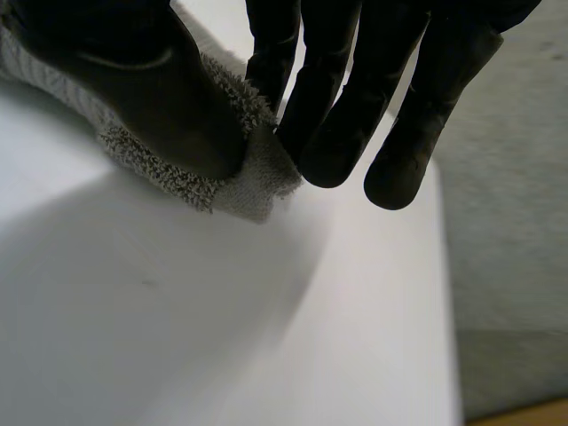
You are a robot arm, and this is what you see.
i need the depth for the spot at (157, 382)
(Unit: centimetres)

11.2 centimetres

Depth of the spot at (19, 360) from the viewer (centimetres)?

9.2 centimetres

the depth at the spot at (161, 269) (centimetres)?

13.4 centimetres

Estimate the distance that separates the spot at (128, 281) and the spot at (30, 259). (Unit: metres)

0.030 metres

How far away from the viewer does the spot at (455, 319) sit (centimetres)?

72.0 centimetres

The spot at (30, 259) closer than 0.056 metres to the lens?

no

